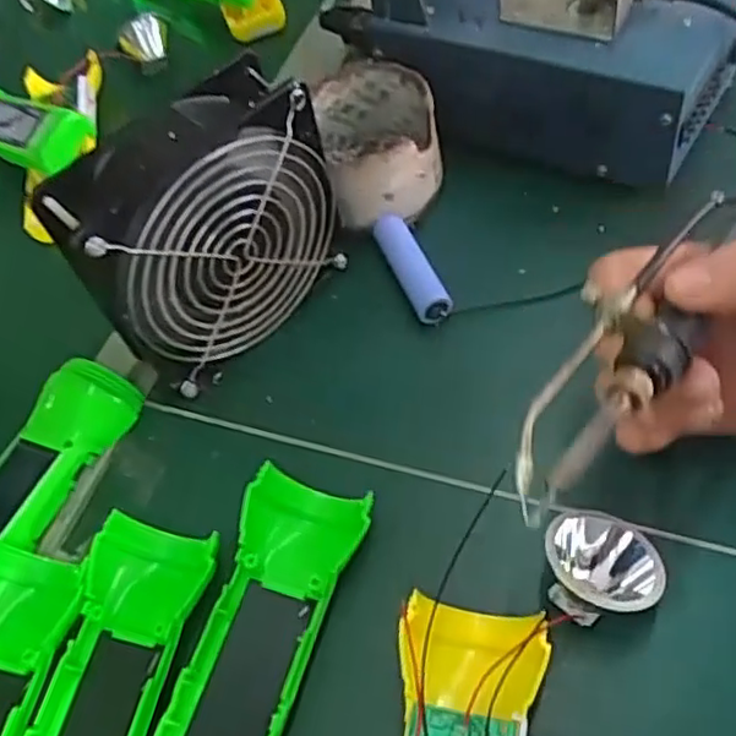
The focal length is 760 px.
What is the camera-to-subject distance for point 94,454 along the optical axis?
367 millimetres

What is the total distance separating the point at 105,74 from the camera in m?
0.542

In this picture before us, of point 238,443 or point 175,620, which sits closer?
point 175,620

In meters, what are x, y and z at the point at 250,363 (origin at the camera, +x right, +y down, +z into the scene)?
(-0.060, -0.002, 0.389)

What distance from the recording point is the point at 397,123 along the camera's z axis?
45.0 centimetres

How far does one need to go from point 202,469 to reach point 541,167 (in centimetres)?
24.7

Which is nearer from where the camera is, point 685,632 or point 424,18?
point 685,632

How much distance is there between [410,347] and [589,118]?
149 millimetres

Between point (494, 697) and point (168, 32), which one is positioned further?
point (168, 32)

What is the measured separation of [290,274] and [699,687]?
249 mm

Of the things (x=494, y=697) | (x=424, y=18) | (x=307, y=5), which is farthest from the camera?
(x=307, y=5)

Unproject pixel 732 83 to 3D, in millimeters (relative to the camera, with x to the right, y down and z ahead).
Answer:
(207, -161, 433)

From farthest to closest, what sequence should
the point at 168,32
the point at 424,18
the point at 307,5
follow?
the point at 307,5
the point at 168,32
the point at 424,18

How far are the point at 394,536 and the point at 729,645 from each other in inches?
5.22

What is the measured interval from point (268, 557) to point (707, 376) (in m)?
0.181

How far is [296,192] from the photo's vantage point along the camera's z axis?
351mm

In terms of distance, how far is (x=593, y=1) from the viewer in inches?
15.45

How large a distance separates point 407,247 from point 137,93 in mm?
274

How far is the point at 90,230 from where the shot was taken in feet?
0.954

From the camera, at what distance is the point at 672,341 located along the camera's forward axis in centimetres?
24.6

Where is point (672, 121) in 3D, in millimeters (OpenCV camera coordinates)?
(145, -117, 362)

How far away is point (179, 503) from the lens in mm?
351

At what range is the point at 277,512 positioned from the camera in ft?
1.066
